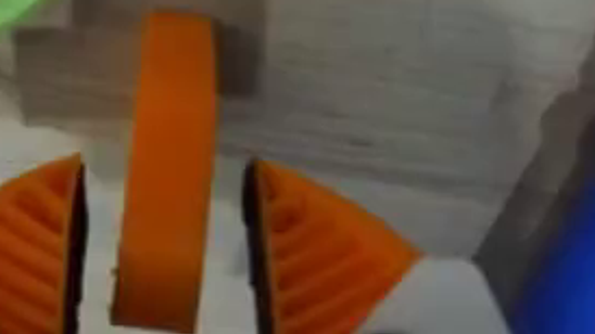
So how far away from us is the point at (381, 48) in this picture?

approximately 24.0cm

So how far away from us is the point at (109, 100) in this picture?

approximately 23.9cm

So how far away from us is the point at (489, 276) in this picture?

approximately 29.6cm

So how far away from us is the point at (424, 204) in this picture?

approximately 27.5cm

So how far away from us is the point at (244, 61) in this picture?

approximately 23.8cm

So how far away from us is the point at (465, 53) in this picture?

approximately 24.5cm

